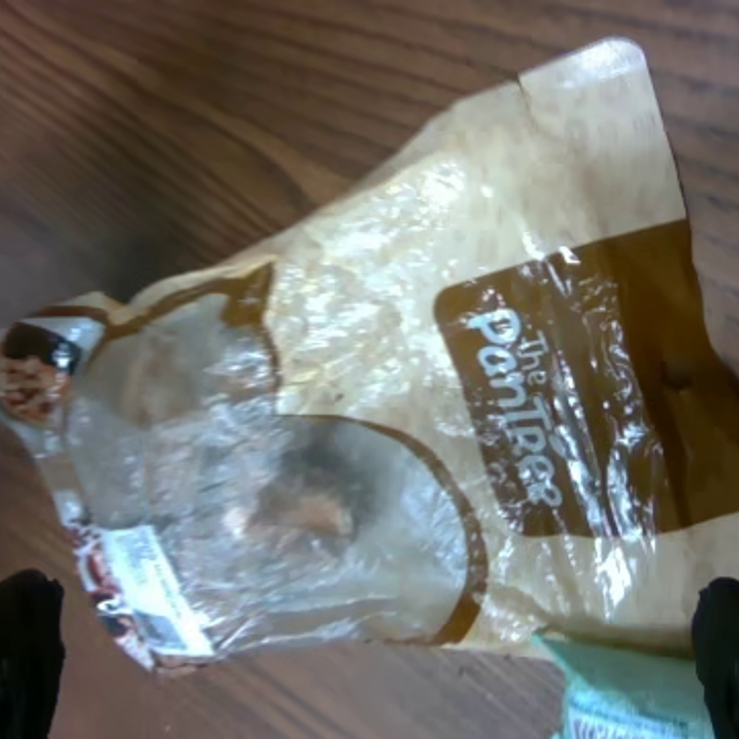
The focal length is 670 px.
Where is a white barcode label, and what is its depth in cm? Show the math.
Location: (169, 625)
Edges: (124, 530), (184, 656)
Span in pixels = √((184 - 124)² + (656 - 530)²) = 140 px
Real span ≈ 4.7 cm
Depth = focal length × real span / span in pixels = 670 × 4.7 / 140 = 22.5 cm
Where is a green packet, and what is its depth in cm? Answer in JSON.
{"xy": [631, 688], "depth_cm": 15.7}
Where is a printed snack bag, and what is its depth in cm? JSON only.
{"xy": [393, 438], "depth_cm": 18.1}
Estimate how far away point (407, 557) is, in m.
0.19
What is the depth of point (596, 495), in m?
0.16
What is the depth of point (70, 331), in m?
0.21
